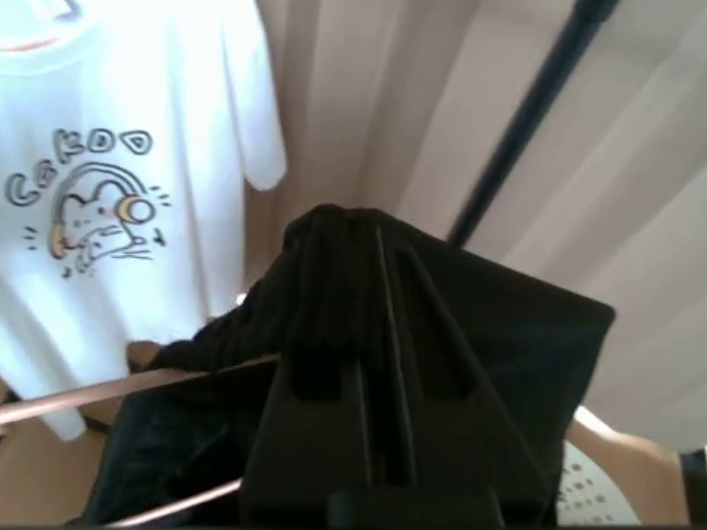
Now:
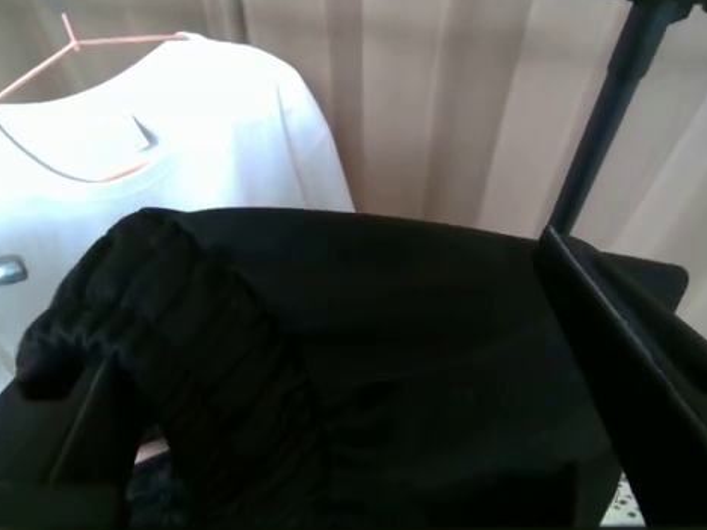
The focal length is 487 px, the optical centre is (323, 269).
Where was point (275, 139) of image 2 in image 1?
[211, 40]
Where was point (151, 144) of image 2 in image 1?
[73, 13]
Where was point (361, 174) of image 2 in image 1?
[304, 110]
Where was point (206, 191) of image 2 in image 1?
[131, 89]
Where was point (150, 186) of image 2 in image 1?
[64, 68]
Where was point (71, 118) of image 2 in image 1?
out of view
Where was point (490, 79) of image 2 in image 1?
[448, 28]
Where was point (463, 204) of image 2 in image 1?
[402, 158]
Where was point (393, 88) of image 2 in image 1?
[350, 20]
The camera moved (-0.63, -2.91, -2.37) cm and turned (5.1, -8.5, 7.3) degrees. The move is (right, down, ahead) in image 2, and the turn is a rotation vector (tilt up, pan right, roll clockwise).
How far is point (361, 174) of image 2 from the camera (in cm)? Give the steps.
In image 1: (304, 110)
Lens distortion: small
Corrected for the turn = (304, 110) rotated by (-5.1, 8.5, -7.3) degrees = (359, 155)
Disparity in y = 155 - 174 = -19 px
Pixels from centre = 155 - 269 = -114 px
Depth = (focal length · move down - pixels from centre · move ahead) / disparity = (487 · (-2.91) - (-114) · (-2.37)) / (-19) = (-1417.17 - 270.18) / (-19) = -1687.35 / (-19) = 88.8 cm
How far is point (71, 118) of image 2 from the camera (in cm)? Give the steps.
In image 1: out of view, so can't triangulate
Depth by eye ≈ 44.7 cm
